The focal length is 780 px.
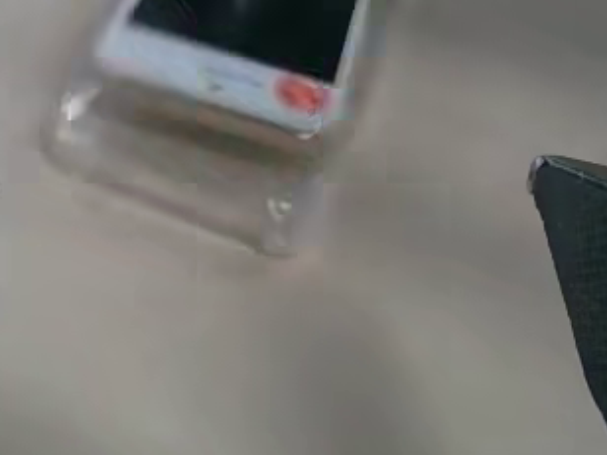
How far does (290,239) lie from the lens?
15.9cm

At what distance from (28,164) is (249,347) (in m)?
0.06

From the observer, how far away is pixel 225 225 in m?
0.16

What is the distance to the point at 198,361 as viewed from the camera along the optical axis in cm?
13.6

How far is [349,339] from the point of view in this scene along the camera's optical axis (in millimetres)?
145

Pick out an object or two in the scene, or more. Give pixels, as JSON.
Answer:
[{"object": "clear plastic phone case", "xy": [178, 158]}]

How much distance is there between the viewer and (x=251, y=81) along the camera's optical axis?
17.3cm

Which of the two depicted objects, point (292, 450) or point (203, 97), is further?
point (203, 97)

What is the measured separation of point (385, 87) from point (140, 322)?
0.09 meters

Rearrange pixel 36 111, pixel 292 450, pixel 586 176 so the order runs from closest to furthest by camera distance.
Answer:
pixel 586 176 → pixel 292 450 → pixel 36 111

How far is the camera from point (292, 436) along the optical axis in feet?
0.43

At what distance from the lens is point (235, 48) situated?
178 millimetres

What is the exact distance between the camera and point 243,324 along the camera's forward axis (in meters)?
0.14

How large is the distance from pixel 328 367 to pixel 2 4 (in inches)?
4.90

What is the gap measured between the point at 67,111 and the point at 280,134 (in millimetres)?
48

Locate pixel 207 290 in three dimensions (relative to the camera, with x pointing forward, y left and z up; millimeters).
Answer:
(147, 18, -12)

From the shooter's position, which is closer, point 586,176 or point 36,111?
point 586,176

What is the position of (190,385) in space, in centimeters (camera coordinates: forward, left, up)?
(13.2, 1.9, -2.6)
